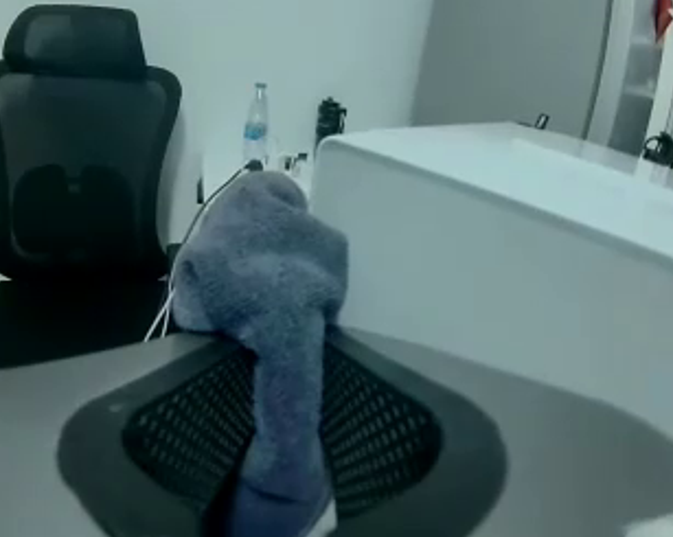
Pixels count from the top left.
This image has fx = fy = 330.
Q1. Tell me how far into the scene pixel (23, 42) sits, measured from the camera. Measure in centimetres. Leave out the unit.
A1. 43.7

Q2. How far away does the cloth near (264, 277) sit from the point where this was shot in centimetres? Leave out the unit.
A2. 9.4

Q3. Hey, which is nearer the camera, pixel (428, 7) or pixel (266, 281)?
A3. pixel (266, 281)

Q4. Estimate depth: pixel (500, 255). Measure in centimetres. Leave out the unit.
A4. 8.6

